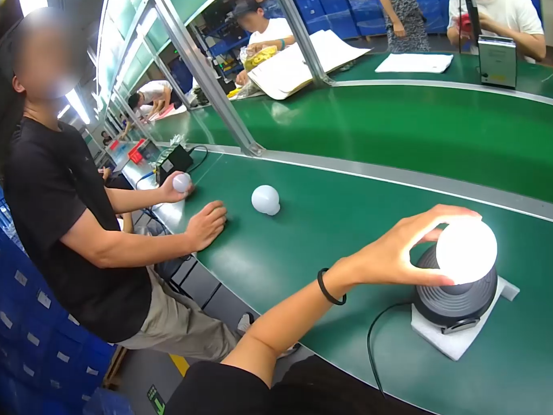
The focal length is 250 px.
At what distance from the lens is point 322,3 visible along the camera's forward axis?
320.6 centimetres

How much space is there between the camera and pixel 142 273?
0.71m

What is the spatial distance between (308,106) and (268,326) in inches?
41.29

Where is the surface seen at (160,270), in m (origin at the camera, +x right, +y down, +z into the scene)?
(-0.553, 0.287, 1.051)

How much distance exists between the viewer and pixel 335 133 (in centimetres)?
115.3

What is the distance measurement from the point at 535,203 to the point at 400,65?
75.5 cm

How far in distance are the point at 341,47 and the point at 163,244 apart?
1167 mm

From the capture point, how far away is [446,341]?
0.21 meters

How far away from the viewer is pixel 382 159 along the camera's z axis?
1.17 metres

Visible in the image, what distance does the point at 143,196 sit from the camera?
0.78 meters

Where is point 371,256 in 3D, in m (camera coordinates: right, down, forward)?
(0.093, 0.049, 0.230)

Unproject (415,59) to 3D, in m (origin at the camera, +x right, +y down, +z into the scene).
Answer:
(0.534, -0.610, 0.758)

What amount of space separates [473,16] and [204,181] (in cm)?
111.5

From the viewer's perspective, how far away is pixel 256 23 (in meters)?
1.35

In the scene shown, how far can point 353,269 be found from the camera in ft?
0.79

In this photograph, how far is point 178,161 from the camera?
3.201 feet
